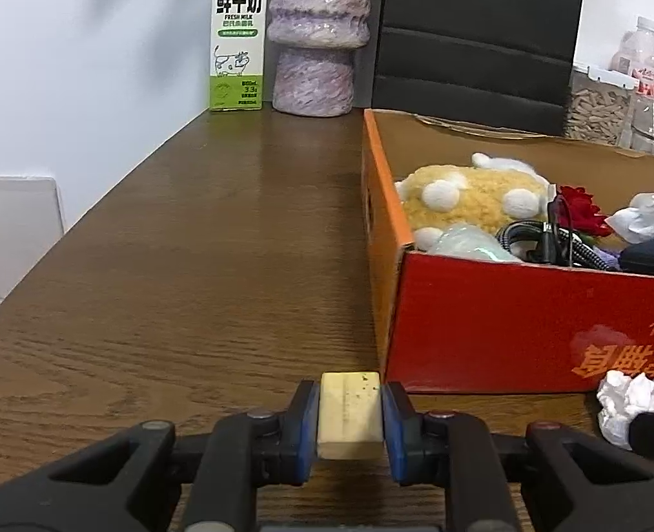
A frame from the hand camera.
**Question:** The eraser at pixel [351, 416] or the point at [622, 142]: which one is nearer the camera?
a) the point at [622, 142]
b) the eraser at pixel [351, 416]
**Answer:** b) the eraser at pixel [351, 416]

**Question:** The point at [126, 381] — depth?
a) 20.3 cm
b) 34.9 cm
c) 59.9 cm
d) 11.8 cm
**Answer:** a) 20.3 cm

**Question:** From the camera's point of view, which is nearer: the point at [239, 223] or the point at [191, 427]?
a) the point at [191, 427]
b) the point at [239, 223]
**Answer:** a) the point at [191, 427]

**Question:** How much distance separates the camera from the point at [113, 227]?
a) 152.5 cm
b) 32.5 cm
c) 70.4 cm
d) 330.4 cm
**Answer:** b) 32.5 cm

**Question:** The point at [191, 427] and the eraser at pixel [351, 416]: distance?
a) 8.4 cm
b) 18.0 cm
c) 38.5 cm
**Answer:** a) 8.4 cm

